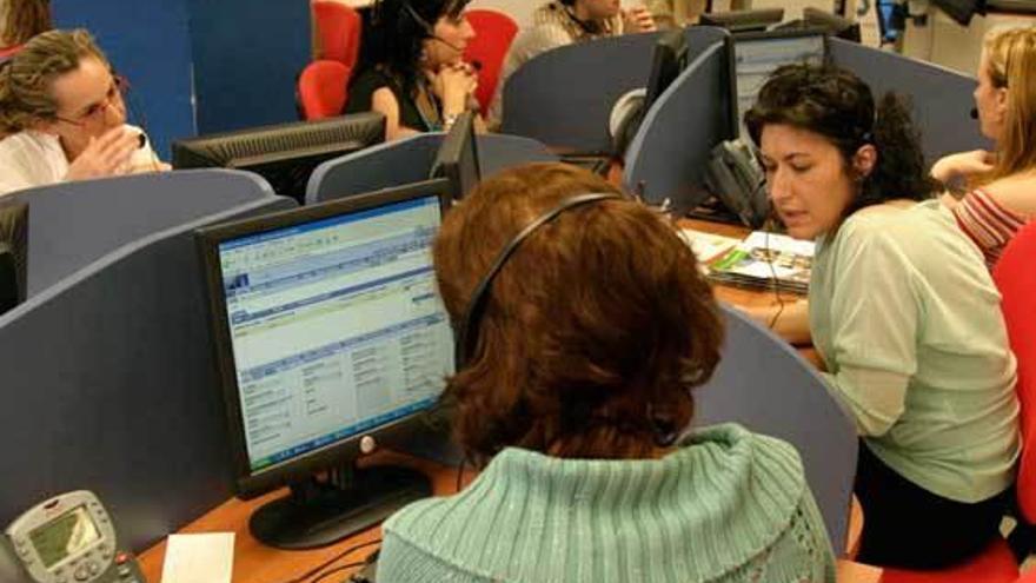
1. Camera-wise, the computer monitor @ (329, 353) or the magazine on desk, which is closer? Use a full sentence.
In the comparison between the computer monitor @ (329, 353) and the magazine on desk, the closer to the camera is the computer monitor.
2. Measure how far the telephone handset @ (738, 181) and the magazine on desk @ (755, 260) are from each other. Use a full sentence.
Measured in 3D, the distance from the telephone handset @ (738, 181) to the magazine on desk @ (755, 260) is 0.26 metres.
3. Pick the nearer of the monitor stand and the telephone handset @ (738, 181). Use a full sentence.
In the depth comparison of the monitor stand and the telephone handset @ (738, 181), the closer one is the monitor stand.
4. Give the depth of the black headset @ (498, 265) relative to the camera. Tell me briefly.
The depth of the black headset @ (498, 265) is 1.57 metres.
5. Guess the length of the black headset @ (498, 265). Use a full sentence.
The longest visible dimension of the black headset @ (498, 265) is 0.18 metres.
